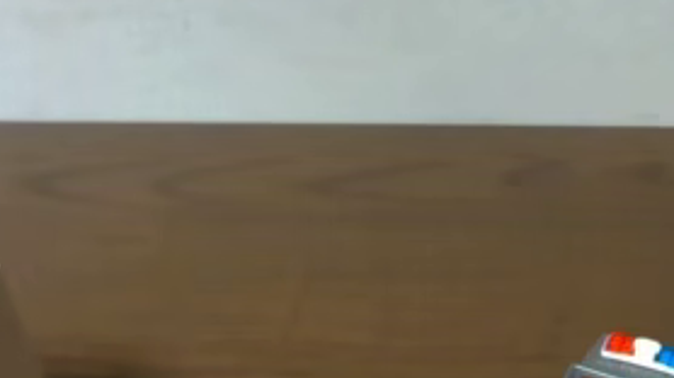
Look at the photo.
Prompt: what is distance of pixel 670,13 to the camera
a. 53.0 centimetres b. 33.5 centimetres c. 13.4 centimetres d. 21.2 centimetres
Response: a

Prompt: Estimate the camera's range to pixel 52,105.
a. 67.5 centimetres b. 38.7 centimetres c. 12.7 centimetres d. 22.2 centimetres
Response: a

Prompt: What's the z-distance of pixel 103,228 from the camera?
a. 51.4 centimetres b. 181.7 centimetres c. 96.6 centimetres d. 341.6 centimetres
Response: a

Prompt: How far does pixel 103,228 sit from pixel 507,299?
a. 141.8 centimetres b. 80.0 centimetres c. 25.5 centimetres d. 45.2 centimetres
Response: c

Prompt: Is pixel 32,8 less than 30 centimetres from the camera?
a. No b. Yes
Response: a

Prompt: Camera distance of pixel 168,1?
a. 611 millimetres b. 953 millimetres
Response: a

